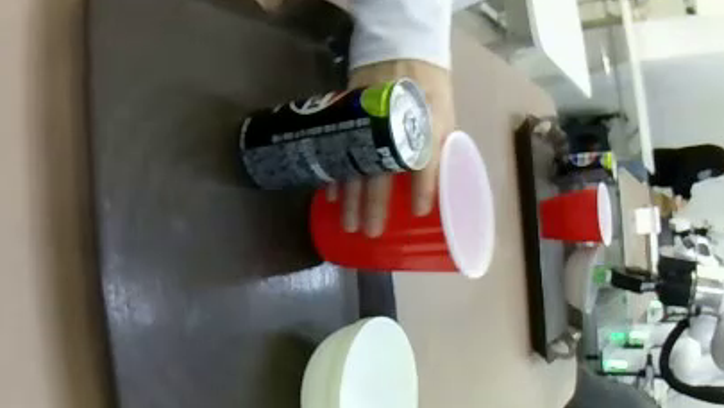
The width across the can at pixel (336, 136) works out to 2 in.
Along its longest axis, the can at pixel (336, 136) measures 5 in.
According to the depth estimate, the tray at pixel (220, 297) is 16 in from the camera.
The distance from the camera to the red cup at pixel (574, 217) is 34 in.
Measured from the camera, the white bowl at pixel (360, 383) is 17 in away.
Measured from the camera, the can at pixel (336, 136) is 14 in away.
